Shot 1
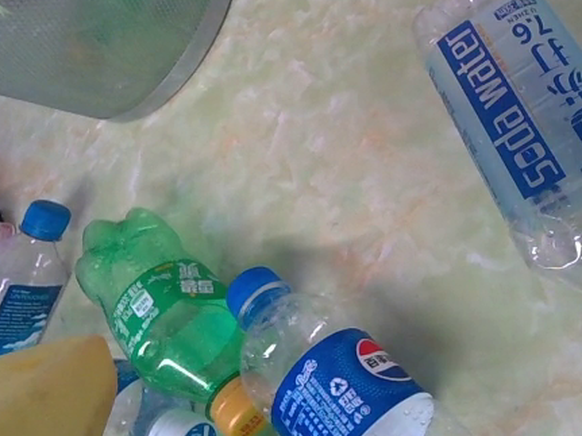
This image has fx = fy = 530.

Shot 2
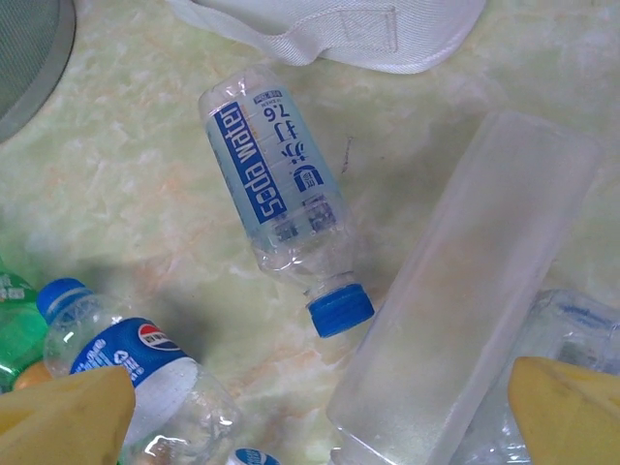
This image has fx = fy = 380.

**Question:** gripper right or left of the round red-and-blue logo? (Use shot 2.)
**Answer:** right

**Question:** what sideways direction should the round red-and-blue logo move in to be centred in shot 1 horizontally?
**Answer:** left

